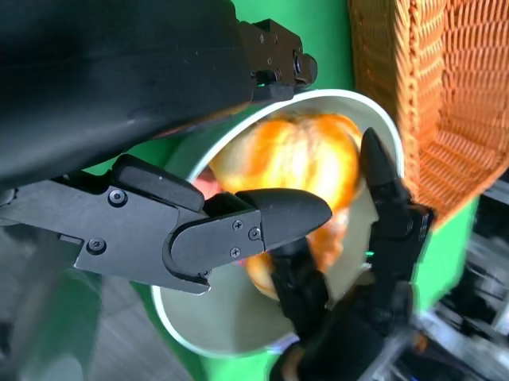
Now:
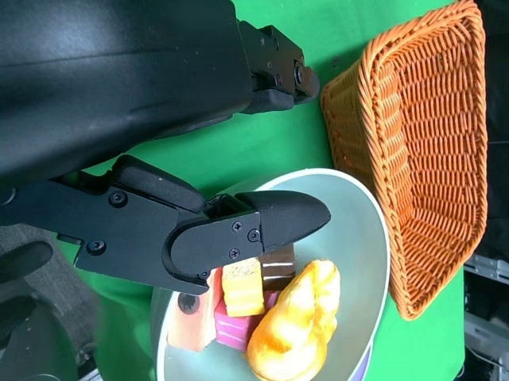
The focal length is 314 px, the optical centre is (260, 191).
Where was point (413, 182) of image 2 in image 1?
[443, 102]
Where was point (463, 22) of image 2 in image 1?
out of view
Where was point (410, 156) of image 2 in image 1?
[446, 71]
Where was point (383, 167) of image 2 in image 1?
[410, 86]
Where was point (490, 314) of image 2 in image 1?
[494, 235]
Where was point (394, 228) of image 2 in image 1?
[411, 155]
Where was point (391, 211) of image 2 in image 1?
[411, 137]
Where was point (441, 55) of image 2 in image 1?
out of view
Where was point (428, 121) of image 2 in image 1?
[476, 27]
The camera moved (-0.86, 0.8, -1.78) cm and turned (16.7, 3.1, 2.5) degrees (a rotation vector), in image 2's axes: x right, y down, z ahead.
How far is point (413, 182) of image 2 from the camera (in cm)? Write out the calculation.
In image 1: (443, 102)
Lens distortion: small
Without the rotation = (443, 102) rotated by (-16.7, -3.1, -2.5) degrees = (412, 190)
Parallax in y = 190 - 182 = 8 px, too small to triangulate
Estimated depth: about 41.7 cm
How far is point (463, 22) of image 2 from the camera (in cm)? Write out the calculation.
In image 1: out of view, so can't triangulate
Estimated depth: about 29.8 cm
